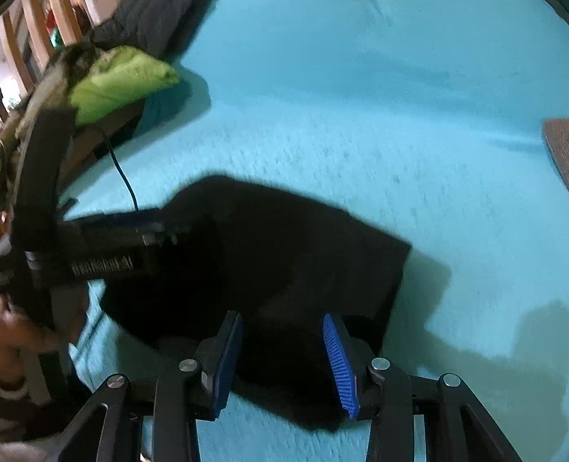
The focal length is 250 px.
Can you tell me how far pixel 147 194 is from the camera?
36.3cm

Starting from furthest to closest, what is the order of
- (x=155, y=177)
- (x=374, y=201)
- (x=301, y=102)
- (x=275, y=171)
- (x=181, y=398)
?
1. (x=301, y=102)
2. (x=155, y=177)
3. (x=275, y=171)
4. (x=374, y=201)
5. (x=181, y=398)

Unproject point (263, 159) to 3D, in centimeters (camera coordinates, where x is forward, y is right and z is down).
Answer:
(36.1, -3.0, -10.6)

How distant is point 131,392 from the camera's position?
0.198 feet

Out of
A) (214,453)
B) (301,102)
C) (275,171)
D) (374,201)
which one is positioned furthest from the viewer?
(301,102)

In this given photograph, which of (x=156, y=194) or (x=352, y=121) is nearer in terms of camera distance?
(x=156, y=194)

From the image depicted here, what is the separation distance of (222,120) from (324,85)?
0.250m

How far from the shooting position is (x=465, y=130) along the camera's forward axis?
14.04 inches

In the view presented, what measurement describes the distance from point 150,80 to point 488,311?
801 millimetres

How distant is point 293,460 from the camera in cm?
11.3

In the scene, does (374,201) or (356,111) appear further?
(356,111)

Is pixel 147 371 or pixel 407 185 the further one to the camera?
pixel 407 185

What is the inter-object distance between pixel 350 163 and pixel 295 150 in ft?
0.293

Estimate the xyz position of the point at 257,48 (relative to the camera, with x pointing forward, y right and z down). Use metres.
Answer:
(0.477, -0.061, -0.436)

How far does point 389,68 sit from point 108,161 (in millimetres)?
719

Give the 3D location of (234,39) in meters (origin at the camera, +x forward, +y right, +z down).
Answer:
(0.481, -0.119, -0.482)

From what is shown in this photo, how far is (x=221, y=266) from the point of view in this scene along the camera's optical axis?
0.179m

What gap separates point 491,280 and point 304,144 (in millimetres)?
317

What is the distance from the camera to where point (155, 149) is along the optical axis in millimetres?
507

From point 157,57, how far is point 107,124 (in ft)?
0.816

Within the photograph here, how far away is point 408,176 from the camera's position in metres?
0.289

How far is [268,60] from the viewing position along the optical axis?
48.6 centimetres

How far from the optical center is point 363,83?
0.426 metres
